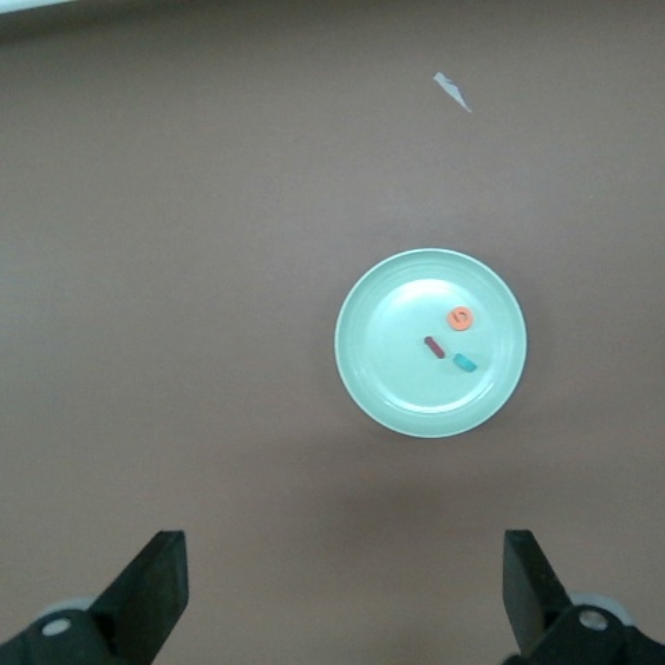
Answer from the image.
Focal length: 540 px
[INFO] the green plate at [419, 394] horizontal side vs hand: right
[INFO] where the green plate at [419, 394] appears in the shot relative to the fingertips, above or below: above
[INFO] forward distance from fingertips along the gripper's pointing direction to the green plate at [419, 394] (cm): 41
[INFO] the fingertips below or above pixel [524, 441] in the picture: below
